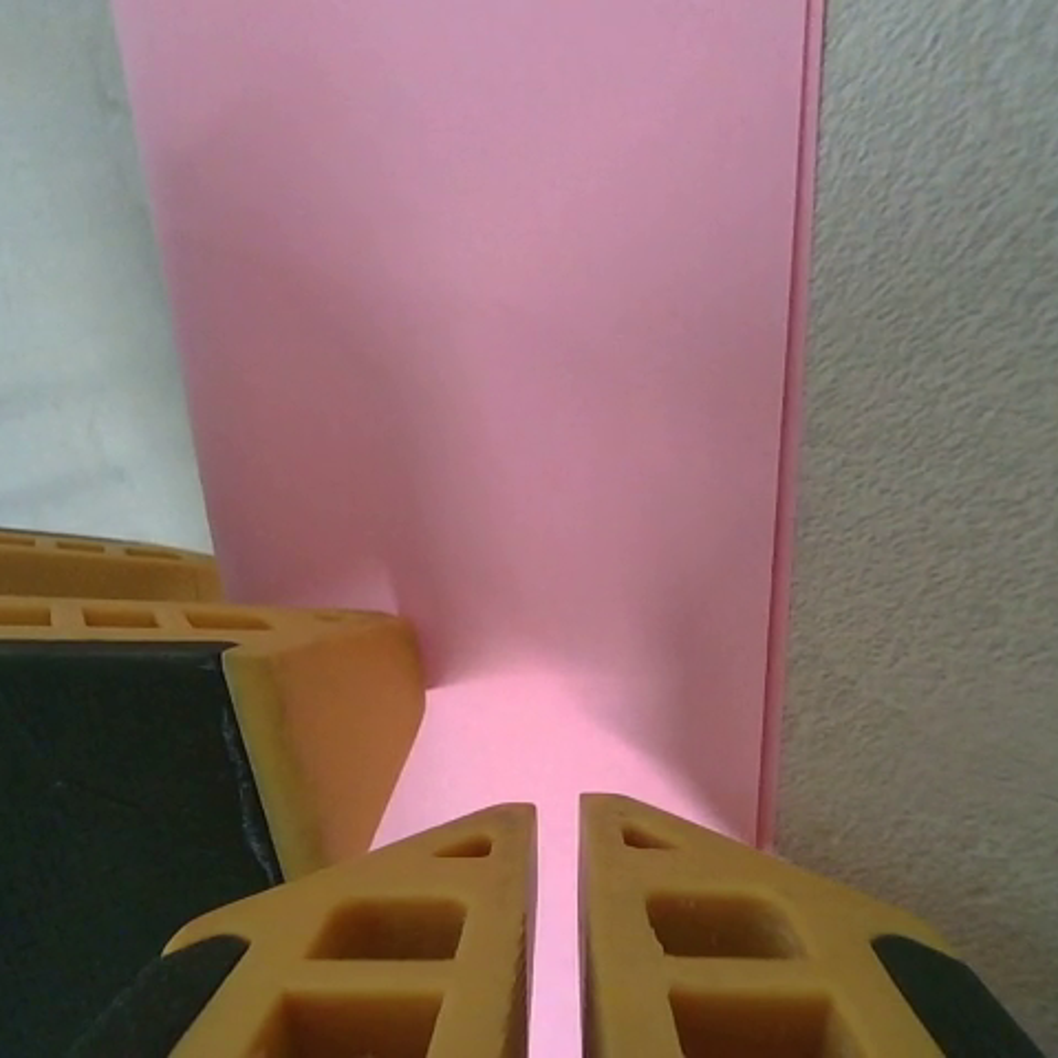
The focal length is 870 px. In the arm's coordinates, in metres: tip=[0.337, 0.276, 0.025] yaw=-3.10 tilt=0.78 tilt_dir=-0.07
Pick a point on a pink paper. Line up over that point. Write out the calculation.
Pink paper: at (483, 243)
Where the gripper would land: (645, 776)
Offset right in the picture ≈ -0.024 m
Offset up in the picture ≈ 0.059 m
Picture right, in the arm's axes = (cos(yaw), sin(yaw)) = (cos(-3.10), sin(-3.10)) = (-0.999, -0.042)
Picture up, in the arm's axes = (-sin(yaw), cos(yaw)) = (0.042, -0.999)
Move = offset right × picture right + offset up × picture up = -0.024 × (-0.999, -0.042) + 0.059 × (0.042, -0.999) = (0.026, -0.058) m
New position = tip + move = (0.337, 0.276) + (0.026, -0.058) = (0.363, 0.218) m
Length of the move = √(0.026² + (-0.058)²) = 0.064 m
Already lined up (within 0.02 m)? 0.064 ≥ 0.02, so no
